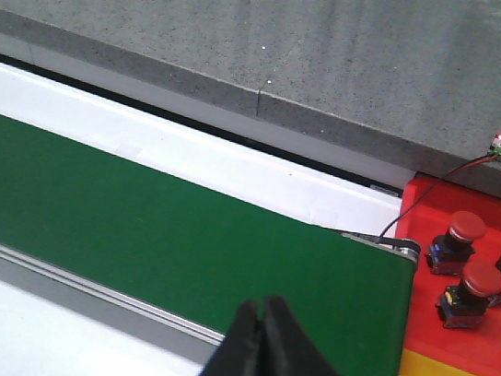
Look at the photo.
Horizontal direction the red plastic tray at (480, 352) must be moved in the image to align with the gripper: left.
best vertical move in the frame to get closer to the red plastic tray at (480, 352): down
